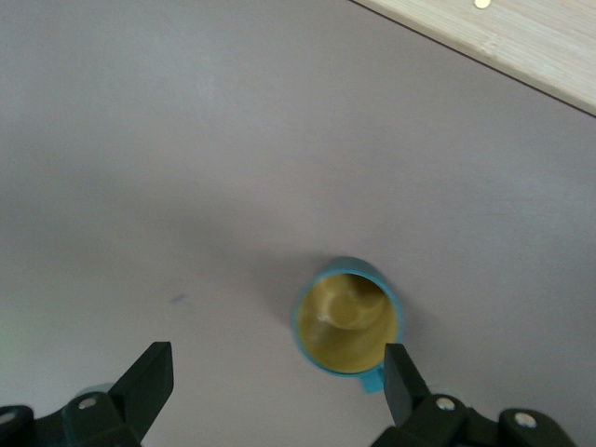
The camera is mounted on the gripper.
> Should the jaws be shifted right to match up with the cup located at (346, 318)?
yes
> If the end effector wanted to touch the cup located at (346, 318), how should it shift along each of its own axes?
right: 2.2 inches, down: 1.8 inches and forward: 7.6 inches
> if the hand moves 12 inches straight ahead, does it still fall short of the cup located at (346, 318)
no
